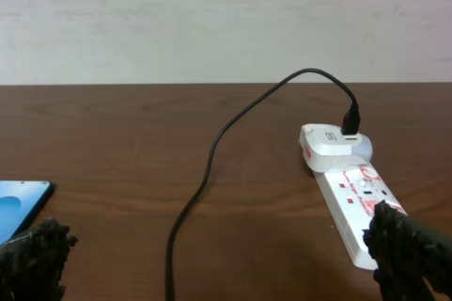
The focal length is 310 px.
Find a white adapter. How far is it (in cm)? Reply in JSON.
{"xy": [336, 153], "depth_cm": 32.1}
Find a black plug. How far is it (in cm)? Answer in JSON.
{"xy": [351, 121], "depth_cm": 33.0}
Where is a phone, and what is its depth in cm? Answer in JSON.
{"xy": [2, 212], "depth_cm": 31.4}
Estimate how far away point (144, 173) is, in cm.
37.8
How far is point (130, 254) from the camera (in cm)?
27.9
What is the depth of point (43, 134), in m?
0.46
